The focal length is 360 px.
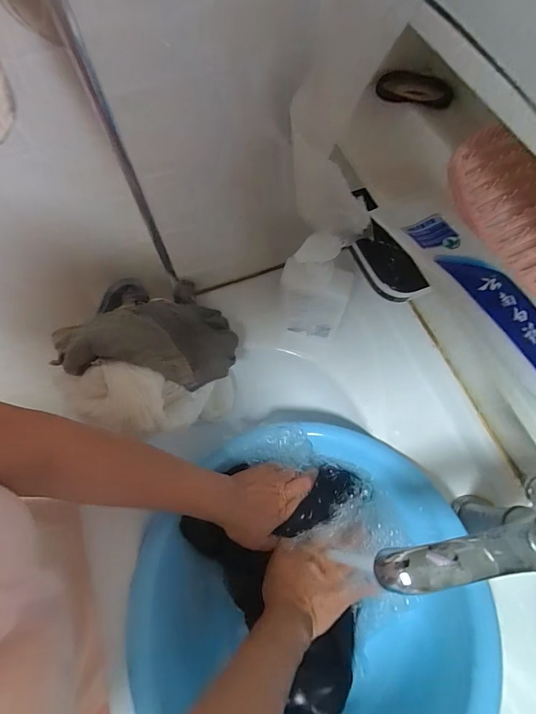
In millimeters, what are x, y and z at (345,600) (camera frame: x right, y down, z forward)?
(90, 280, 408)

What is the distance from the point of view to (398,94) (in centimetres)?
31.0

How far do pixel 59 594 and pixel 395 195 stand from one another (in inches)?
15.90

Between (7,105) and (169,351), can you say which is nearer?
(7,105)

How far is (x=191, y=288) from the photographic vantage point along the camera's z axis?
476mm

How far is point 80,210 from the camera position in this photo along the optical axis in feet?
1.389

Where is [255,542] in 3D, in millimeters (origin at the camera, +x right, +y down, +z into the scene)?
(-15, 227, 436)

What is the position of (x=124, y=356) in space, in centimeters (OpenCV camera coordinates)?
(-16.0, -0.1, 39.6)

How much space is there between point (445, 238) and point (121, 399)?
352mm

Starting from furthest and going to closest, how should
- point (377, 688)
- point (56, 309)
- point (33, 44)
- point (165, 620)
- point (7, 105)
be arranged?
point (56, 309) → point (165, 620) → point (377, 688) → point (33, 44) → point (7, 105)

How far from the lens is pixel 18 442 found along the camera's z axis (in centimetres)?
27.2

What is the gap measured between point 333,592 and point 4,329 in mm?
580

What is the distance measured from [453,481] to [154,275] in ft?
1.605

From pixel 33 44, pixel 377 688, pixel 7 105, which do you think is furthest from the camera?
pixel 377 688

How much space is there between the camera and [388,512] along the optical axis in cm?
44.3

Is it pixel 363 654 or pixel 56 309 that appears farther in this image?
pixel 56 309

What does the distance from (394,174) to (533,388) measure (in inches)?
7.74

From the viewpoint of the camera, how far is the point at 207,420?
0.520 meters

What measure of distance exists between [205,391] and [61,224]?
267mm

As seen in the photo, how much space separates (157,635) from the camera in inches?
16.08

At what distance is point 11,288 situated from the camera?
1.599ft

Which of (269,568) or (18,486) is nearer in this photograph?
(18,486)

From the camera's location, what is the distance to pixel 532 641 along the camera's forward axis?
36.5 cm
